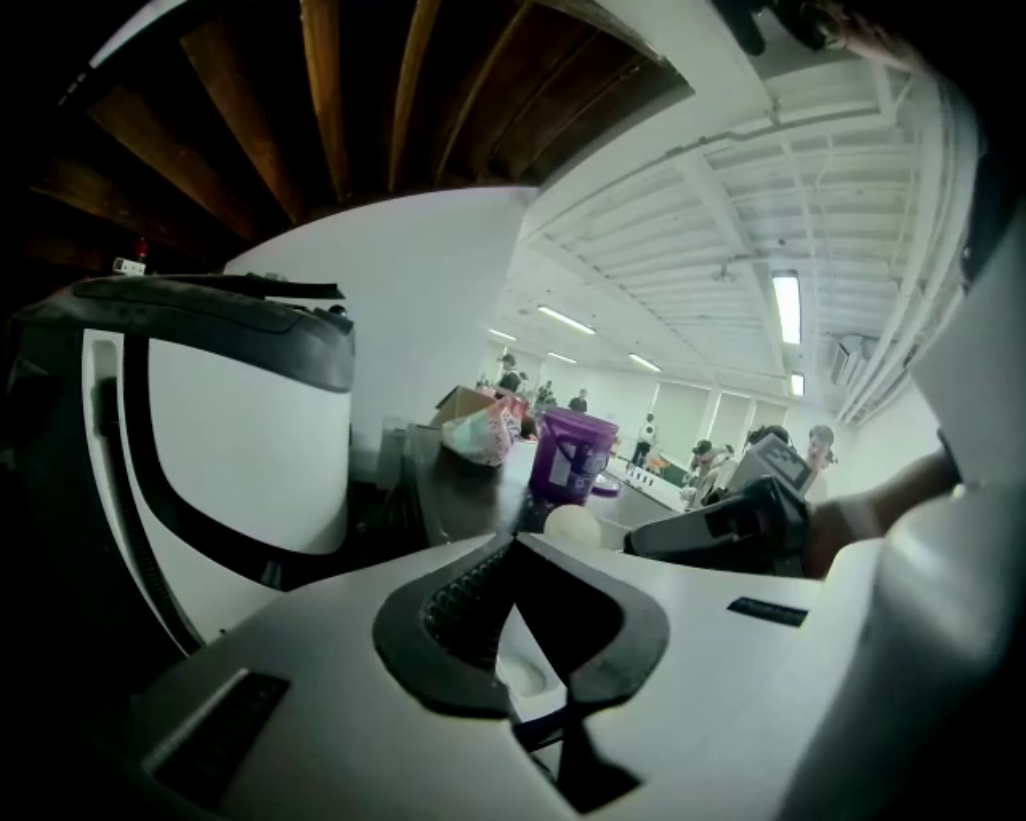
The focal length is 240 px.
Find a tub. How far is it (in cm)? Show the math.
Location: (569, 452)
Endpoints: (536, 450), (605, 467)
Apparent size = sqrt((605 - 536)**2 + (467 - 450)**2) = 71 px
Real size ~ 14.1 cm
Distance = focal length * real size / apparent size = 240 * 14.1 / 71 = 47.7 cm
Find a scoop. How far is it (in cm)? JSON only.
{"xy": [573, 525], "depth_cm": 18.2}
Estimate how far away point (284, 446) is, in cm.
24.8
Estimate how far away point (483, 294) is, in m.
1.574
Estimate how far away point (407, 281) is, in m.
1.300
